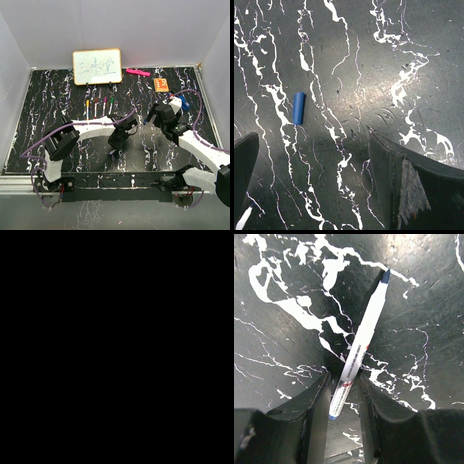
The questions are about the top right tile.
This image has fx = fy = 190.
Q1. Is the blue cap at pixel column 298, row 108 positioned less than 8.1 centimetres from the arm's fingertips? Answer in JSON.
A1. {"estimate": false}

